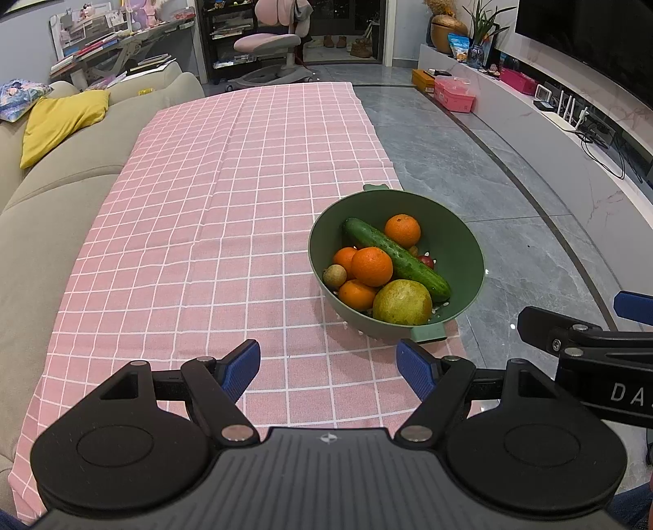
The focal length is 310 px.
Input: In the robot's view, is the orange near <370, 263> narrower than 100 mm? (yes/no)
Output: yes
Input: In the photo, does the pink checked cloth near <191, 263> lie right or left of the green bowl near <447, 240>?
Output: left
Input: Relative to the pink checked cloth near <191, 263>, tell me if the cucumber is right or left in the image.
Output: right
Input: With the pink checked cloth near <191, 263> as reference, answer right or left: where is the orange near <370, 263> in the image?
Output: right
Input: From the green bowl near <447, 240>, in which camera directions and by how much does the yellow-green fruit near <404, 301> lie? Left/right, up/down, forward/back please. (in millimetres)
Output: 80 mm left, 75 mm down, 72 mm back
